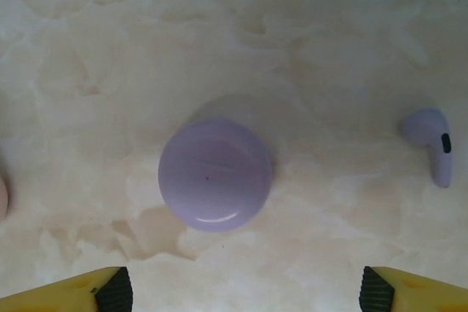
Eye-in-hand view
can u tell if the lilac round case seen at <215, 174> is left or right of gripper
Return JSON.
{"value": "left"}
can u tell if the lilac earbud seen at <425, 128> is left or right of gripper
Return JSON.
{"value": "right"}
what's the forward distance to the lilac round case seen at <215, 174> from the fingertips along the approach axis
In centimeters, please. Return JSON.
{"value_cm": 5.1}
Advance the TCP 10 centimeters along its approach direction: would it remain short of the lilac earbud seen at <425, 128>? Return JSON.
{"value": false}
